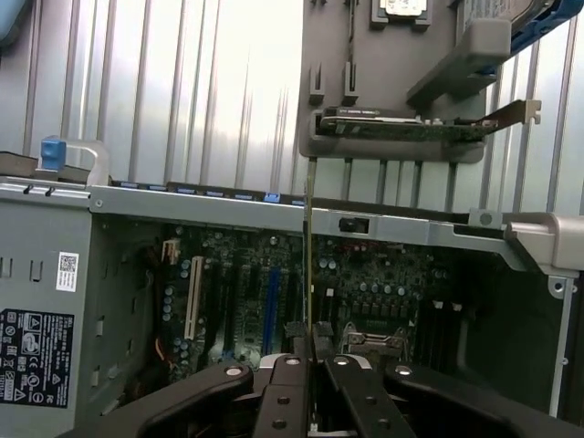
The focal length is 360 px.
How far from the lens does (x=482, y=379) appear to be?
350mm

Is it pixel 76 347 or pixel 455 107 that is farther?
pixel 455 107

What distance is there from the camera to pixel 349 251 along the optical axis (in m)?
0.386

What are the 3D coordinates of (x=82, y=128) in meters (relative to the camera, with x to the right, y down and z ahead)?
(-0.231, -0.106, 0.394)

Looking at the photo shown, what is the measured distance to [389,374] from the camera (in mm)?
100

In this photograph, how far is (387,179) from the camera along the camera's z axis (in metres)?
0.405

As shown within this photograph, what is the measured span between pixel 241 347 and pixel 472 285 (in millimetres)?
256

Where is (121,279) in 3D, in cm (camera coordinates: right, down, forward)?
(-14.1, 4.7, 29.7)

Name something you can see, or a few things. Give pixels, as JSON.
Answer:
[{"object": "ram", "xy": [309, 247]}]

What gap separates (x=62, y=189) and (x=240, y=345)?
239 mm

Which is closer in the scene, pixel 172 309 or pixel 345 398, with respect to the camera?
pixel 345 398

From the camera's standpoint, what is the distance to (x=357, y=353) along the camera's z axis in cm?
38.4

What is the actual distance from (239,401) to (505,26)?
0.303m

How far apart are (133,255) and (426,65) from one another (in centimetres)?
35.9

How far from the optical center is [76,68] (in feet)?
1.291

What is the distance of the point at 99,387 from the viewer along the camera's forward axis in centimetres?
27.6

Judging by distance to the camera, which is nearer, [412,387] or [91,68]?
[412,387]

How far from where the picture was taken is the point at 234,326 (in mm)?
387
